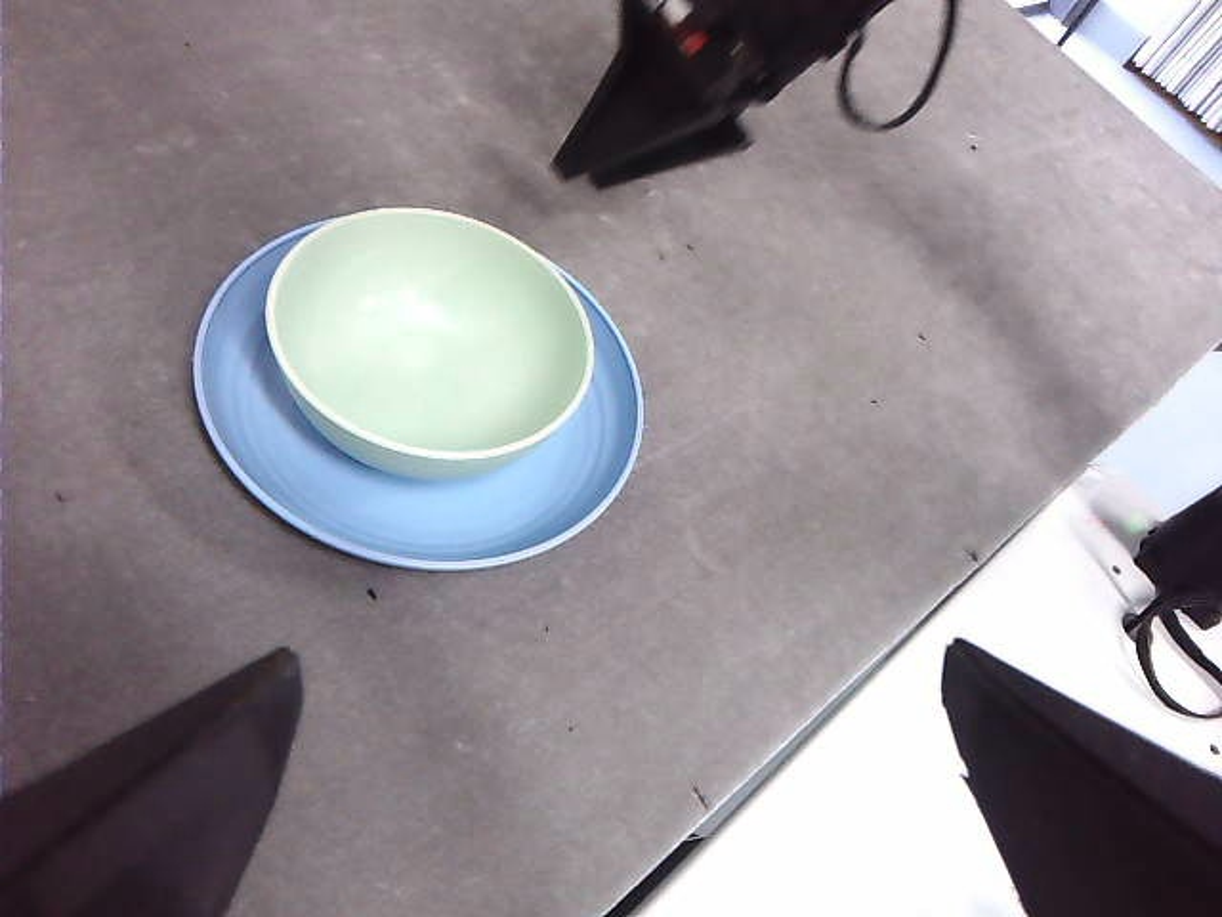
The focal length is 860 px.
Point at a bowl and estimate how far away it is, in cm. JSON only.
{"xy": [430, 339], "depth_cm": 43.5}
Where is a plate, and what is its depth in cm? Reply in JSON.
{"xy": [510, 514], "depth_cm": 39.3}
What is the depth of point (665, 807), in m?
0.350
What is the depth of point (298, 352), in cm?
37.3
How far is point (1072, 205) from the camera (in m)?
0.739
